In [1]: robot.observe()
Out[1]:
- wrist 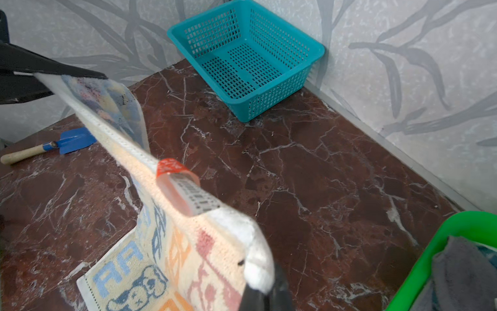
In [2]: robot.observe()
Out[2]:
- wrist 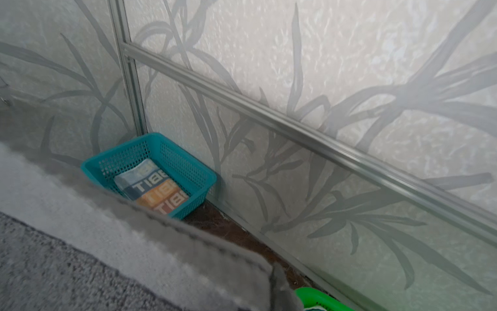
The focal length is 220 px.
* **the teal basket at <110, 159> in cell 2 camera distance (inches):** 30.7
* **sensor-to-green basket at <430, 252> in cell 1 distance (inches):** 10.3
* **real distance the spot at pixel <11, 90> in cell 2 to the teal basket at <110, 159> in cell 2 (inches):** 11.1
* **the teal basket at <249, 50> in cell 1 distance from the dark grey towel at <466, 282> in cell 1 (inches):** 26.3
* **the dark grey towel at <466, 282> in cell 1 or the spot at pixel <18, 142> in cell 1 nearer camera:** dark grey towel at <466, 282> in cell 1
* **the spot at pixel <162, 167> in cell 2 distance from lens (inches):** 34.8
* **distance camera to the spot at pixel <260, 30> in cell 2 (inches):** 17.4
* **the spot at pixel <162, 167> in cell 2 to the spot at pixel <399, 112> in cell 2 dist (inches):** 31.3
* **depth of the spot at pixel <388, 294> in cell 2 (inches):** 20.7
